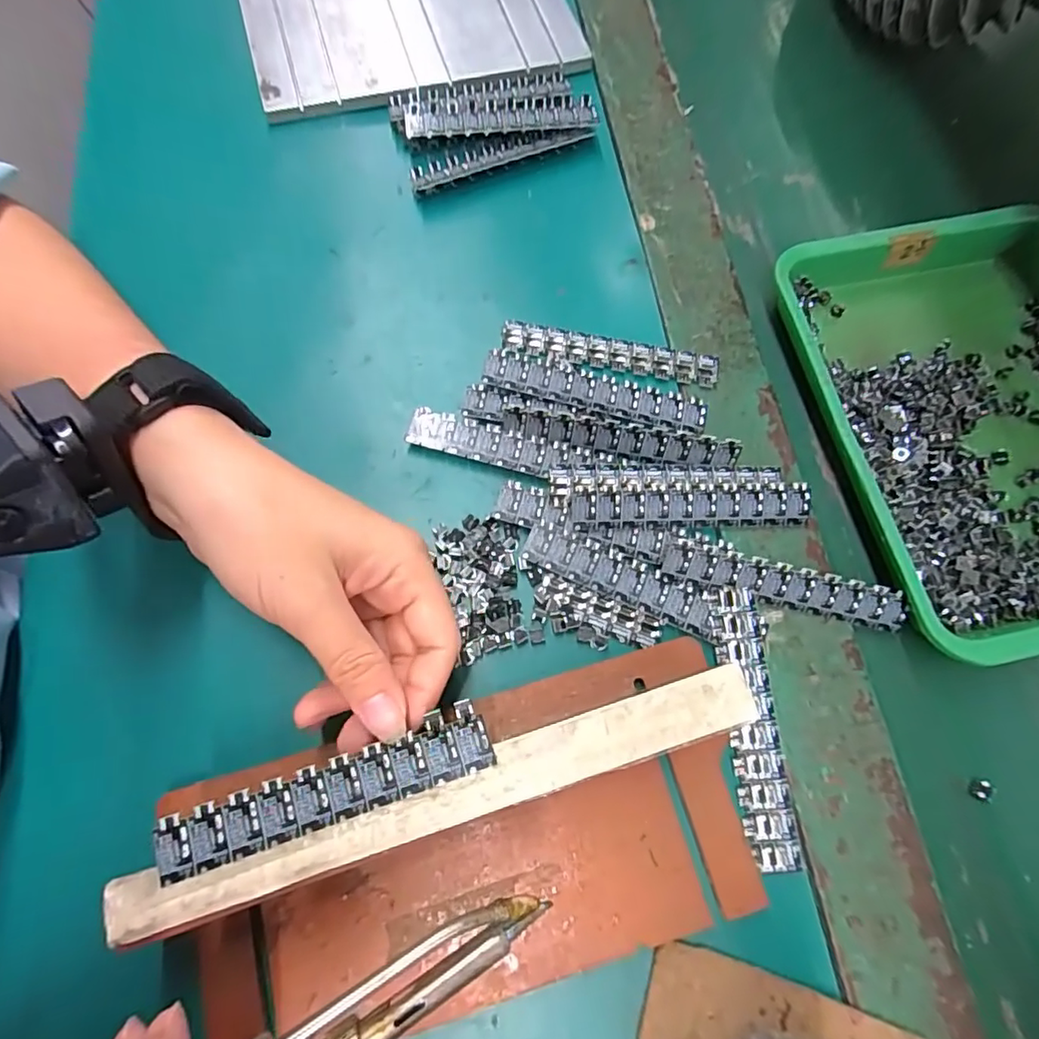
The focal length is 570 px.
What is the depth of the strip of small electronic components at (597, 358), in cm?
28.7
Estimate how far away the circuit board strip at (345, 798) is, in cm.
18.6
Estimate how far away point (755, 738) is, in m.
0.23
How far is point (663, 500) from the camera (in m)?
0.25
